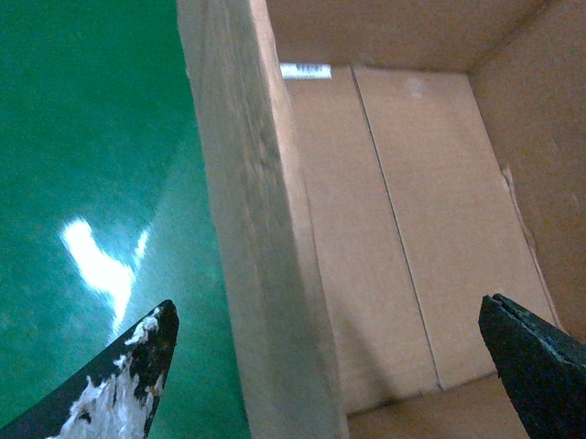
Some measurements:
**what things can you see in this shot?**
a cardboard box, a shiny surface, two dark gripper fingers

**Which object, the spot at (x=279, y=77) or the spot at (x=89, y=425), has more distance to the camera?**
spot at (x=279, y=77)

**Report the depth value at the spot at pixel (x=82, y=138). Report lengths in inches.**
10.9

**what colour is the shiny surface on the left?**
it's a dark teal green.

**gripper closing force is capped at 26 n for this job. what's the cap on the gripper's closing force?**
the closing force is capped at 26 n.

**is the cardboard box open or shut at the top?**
open at the top

